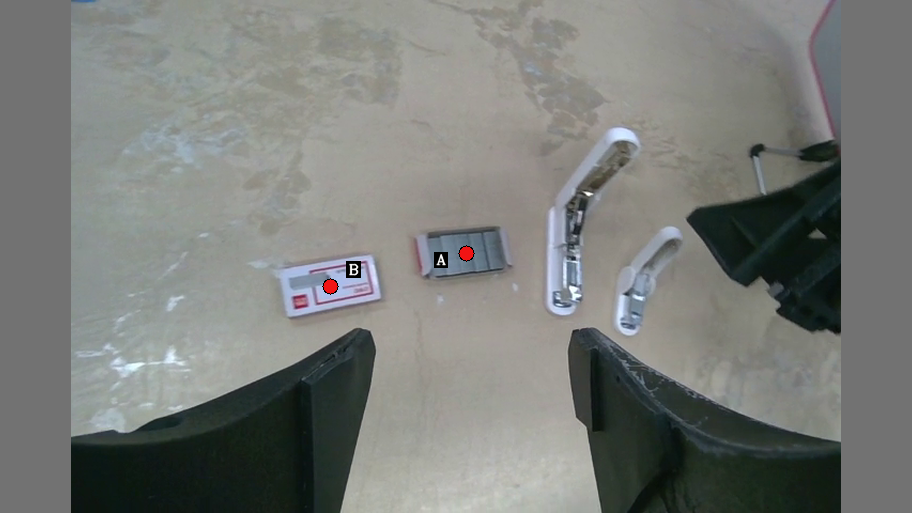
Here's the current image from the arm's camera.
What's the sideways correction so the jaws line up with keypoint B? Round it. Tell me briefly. Close to 12 centimetres left.
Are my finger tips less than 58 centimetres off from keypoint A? yes
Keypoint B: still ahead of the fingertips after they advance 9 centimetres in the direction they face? yes
